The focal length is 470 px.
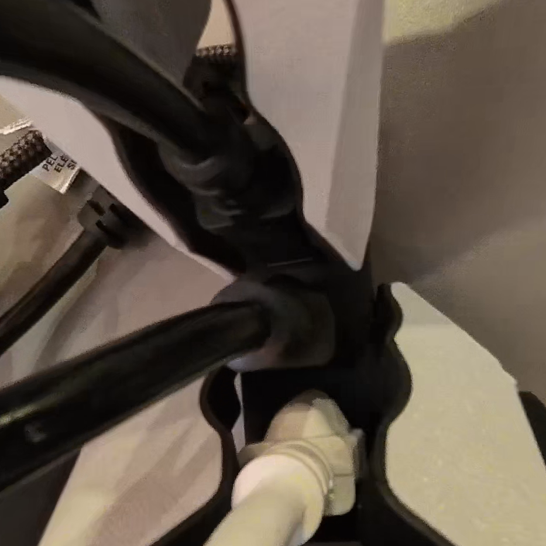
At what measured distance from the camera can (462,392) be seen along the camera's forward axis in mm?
87

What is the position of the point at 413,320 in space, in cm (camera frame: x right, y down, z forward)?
(3.4, 1.2, 11.0)

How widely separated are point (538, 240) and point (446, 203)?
0.030m

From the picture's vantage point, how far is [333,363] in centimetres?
11.0

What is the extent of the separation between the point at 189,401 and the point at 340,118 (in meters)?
0.057

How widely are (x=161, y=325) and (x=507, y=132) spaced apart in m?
0.141

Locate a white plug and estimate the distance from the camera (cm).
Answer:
[312,446], 8.1 cm

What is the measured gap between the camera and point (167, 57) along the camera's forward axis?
10.8 cm

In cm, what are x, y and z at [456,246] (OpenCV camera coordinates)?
(5.8, -0.7, 14.8)

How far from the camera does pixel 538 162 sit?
5.90 inches

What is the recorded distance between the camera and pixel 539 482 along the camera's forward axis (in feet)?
0.221

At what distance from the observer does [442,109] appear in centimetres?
16.2

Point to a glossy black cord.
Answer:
[36,431]

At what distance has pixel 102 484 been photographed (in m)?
0.072

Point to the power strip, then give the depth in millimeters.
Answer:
(358,370), 111 millimeters

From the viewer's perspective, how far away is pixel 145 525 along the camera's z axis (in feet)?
0.211
